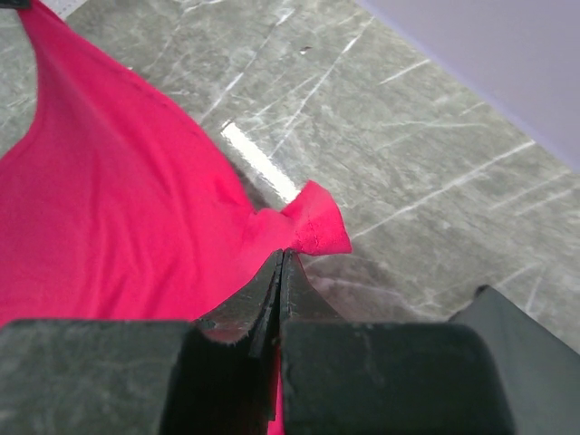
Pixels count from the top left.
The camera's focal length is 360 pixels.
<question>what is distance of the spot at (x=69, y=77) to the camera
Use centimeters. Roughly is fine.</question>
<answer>43 centimeters</answer>
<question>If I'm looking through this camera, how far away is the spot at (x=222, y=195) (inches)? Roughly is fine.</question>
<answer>16 inches</answer>
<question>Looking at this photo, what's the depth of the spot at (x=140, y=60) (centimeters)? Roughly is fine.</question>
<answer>51 centimeters</answer>
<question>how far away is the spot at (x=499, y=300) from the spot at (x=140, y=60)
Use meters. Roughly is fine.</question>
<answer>0.54 meters</answer>
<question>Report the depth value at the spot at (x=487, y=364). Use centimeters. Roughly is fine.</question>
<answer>3 centimeters</answer>
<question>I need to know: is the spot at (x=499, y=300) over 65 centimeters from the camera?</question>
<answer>no</answer>
